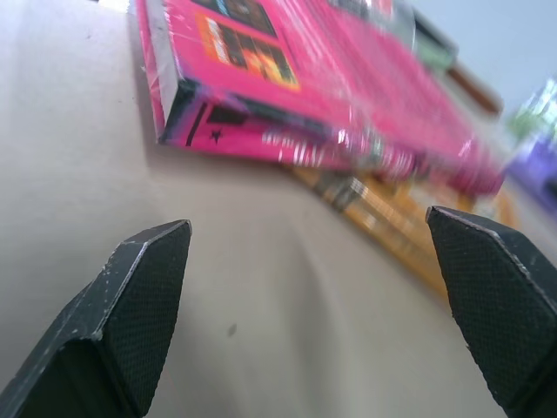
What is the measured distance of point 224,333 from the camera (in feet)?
0.36

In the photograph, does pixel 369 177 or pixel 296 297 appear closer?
pixel 296 297

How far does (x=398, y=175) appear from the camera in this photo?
0.19m

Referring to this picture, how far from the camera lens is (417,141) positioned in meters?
0.20

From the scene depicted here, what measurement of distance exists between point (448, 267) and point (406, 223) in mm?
102

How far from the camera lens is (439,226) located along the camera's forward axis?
0.09m

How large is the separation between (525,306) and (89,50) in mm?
190

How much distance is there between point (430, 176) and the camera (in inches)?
8.32

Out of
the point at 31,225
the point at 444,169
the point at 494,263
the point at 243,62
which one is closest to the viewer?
the point at 494,263

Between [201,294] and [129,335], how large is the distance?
0.05 m

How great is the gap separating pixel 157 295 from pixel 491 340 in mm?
71

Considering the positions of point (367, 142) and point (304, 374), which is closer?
point (304, 374)

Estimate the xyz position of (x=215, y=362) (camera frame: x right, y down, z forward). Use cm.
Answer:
(-1.9, 4.6, 10.4)

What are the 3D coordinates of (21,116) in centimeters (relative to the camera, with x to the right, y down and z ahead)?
(-9.1, -3.4, 12.0)

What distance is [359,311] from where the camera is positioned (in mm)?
150

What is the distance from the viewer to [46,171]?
0.11 meters

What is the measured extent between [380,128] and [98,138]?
0.13 m

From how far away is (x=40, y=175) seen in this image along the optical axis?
0.364 feet

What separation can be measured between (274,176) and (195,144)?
61 mm

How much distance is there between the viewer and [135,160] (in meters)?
0.14

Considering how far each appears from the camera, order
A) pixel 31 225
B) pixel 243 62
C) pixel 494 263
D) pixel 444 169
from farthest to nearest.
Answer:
1. pixel 444 169
2. pixel 243 62
3. pixel 31 225
4. pixel 494 263

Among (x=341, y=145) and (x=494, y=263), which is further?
(x=341, y=145)

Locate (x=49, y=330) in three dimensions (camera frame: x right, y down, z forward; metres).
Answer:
(-0.039, 0.020, 0.057)
